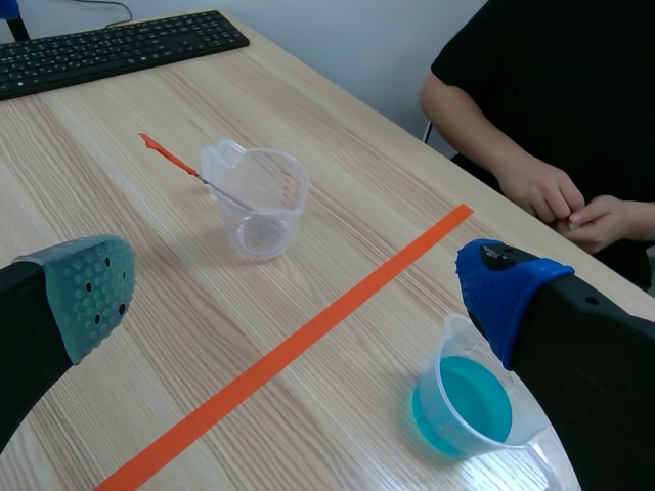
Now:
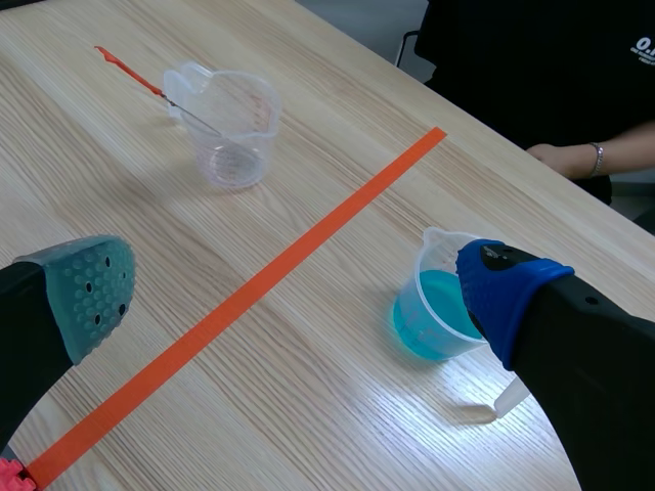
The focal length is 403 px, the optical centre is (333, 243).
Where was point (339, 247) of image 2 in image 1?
[359, 324]
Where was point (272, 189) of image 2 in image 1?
[296, 261]
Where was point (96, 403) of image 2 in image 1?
[98, 480]
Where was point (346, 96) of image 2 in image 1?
[374, 171]
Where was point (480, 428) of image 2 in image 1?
out of view
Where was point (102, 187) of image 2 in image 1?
[133, 252]
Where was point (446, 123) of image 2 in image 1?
[473, 200]
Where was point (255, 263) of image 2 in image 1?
[273, 337]
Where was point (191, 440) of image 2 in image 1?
out of view
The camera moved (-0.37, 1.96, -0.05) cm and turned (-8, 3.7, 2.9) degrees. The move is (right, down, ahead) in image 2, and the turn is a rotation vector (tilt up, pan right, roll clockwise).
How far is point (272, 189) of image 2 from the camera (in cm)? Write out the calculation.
Match in image 1: (296, 261)
Lens distortion: small
Corrected for the turn = (296, 261) rotated by (8, -3.7, -2.9) degrees = (269, 207)
Shift in y = 207 - 189 = 18 px
Pixels from centre = 207 - 243 = -36 px
Depth = (focal length * move down - pixels from centre * move ahead) / shift = (403 * 1.96 - (-36) * (-0.05)) / 18 = (789.88 - 1.8) / 18 = 788.08 / 18 = 43.8 cm
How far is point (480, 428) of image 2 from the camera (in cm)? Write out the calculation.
Match in image 1: out of view, so can't triangulate
Depth by eye: about 33.4 cm
